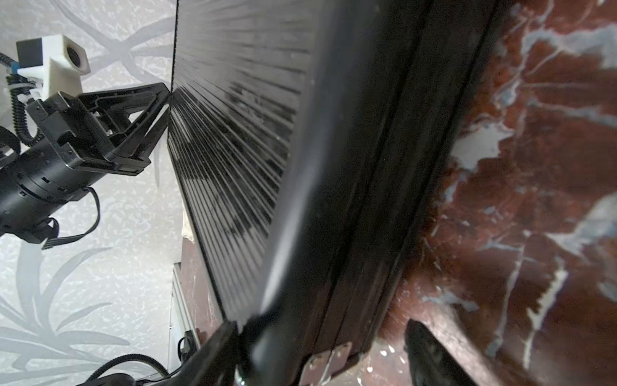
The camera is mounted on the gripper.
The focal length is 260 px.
Can you tell me which is farther away, pixel 405,133 or pixel 150,113? Reply in plain English.
Of pixel 405,133 and pixel 150,113, the one sitting further away is pixel 150,113.
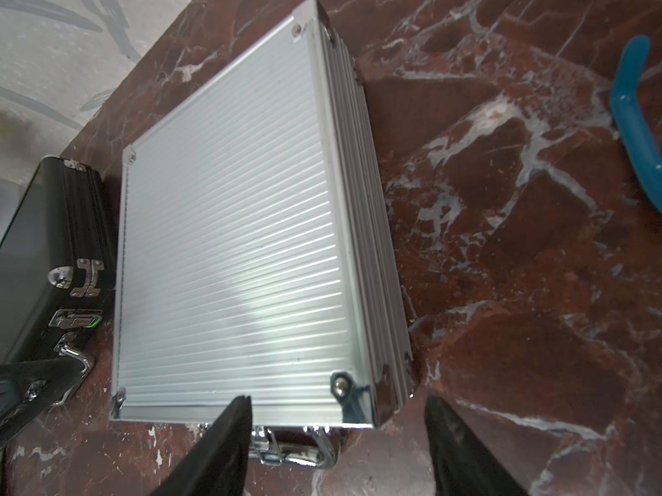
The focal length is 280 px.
Can you tell me which is farther away, pixel 121,452 or pixel 275,417? Reply in plain English.
Of pixel 121,452 and pixel 275,417, the one sitting further away is pixel 121,452.
